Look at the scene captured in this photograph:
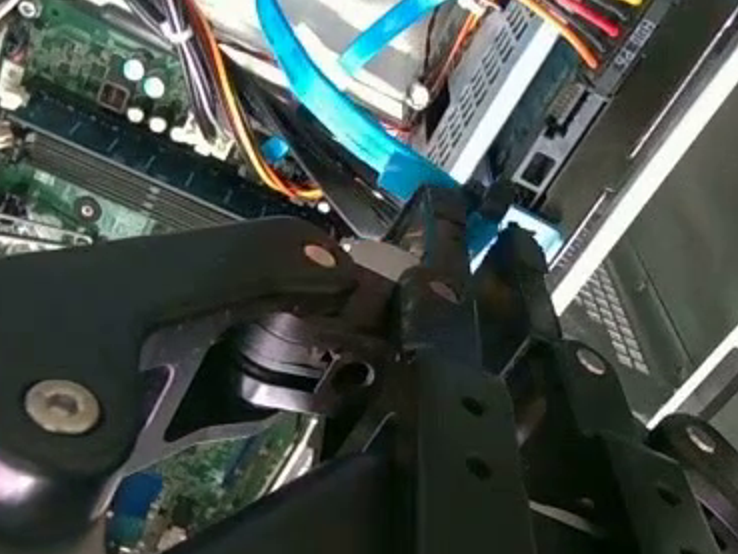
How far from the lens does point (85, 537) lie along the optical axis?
70mm

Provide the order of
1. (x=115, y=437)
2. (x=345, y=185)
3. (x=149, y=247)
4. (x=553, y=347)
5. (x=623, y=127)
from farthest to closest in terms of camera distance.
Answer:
(x=345, y=185) → (x=623, y=127) → (x=553, y=347) → (x=149, y=247) → (x=115, y=437)

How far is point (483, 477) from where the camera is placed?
81 millimetres

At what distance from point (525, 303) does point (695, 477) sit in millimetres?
40

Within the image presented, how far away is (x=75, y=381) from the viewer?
2.88 inches

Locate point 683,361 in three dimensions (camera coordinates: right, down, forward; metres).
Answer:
(0.101, 0.027, 0.248)

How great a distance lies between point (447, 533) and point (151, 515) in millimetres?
398

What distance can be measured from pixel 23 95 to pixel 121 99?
0.035 m

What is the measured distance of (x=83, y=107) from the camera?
1.054ft

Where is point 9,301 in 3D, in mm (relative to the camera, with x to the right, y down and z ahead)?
(-35, 2, 78)

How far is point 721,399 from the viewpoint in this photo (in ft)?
0.649

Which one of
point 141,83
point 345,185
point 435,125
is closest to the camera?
point 435,125

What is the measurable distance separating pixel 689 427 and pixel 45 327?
3.63 inches

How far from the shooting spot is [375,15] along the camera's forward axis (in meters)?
0.318

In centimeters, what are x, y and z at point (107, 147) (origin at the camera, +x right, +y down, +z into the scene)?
(-9.9, -4.9, 30.9)

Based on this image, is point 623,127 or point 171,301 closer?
point 171,301

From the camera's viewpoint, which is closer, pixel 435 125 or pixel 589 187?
pixel 589 187

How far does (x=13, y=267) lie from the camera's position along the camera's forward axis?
0.083 meters

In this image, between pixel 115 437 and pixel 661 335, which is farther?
pixel 661 335

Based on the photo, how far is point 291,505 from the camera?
0.248ft

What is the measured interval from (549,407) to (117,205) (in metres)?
0.274

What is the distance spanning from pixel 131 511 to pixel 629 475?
14.90 inches

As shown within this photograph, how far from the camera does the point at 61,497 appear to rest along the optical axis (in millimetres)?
65
